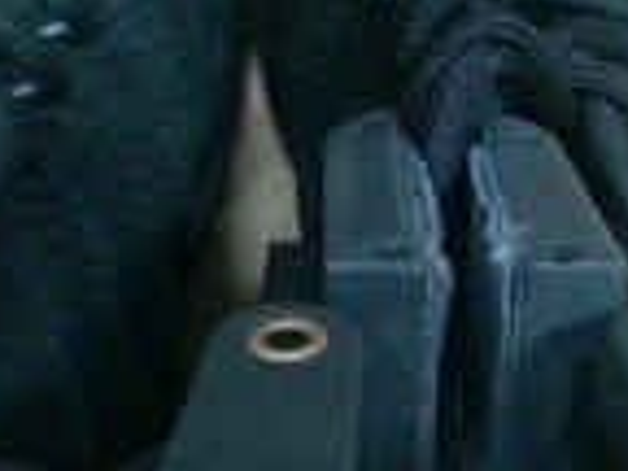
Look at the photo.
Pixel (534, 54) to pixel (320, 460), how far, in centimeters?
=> It comes to 9 cm.
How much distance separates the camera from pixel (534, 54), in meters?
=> The camera is 0.13 m from pixel (534, 54).
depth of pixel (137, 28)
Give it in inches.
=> Approximately 7 in.
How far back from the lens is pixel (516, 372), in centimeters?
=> Roughly 8 cm.
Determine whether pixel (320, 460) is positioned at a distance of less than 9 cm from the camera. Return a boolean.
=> true
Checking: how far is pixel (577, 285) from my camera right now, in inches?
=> Estimated at 3 in.
